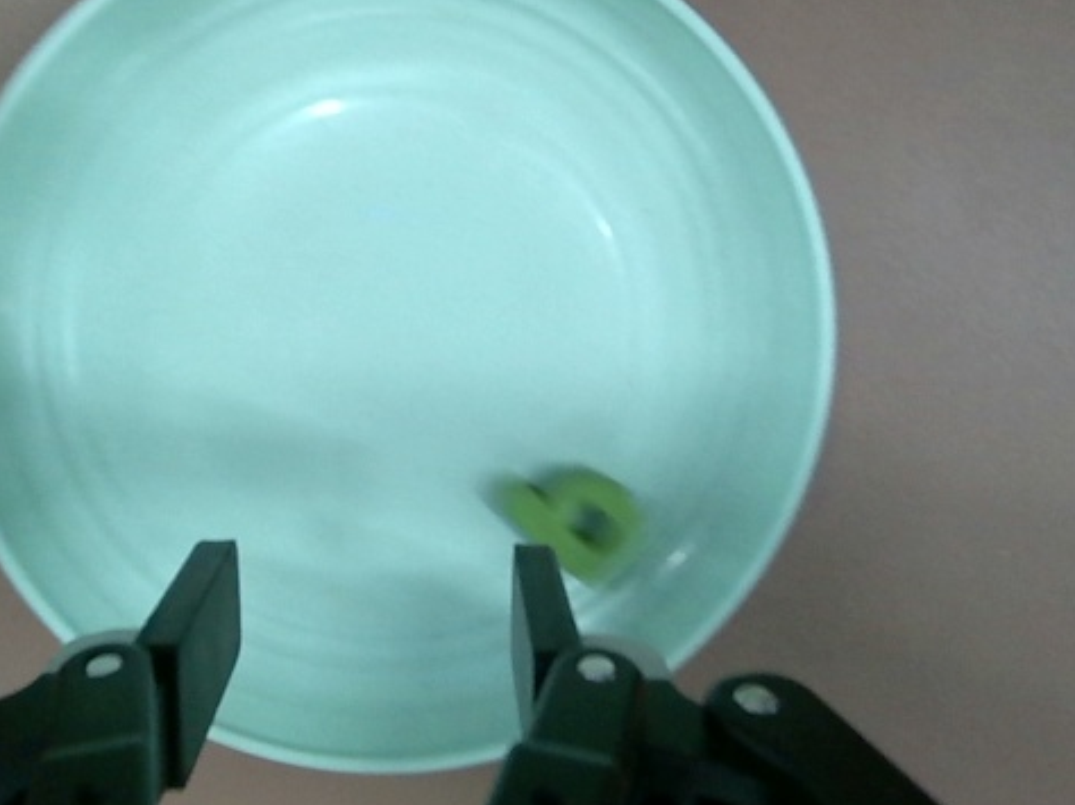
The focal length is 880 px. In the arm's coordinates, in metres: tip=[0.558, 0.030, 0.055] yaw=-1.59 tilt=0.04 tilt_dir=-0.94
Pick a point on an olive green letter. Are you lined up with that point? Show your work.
Olive green letter: pixel (574, 522)
Spot straight below the gripper: (383, 498)
Gap right in the image: about 0.046 m
Gap up in the image: about -0.006 m
Image right, in the arm's axes = (cos(yaw), sin(yaw)) = (cos(-1.59), sin(-1.59)) = (-0.019, -1.000)
Image up, in the arm's axes = (-sin(yaw), cos(yaw)) = (1.000, -0.019)
Move = gap right * image right + gap up * image up = 0.046 * (-0.019, -1.000) + (-0.006) * (1.000, -0.019) = (-0.007, -0.046) m
Target = tip + move = (0.558, 0.030) + (-0.007, -0.046) = (0.551, -0.016) m
Distance to move = sqrt((-0.007)^2 + (-0.046)^2) = 0.047 m
Lined up (within 0.02 m)? 0.047 >= 0.02, so no
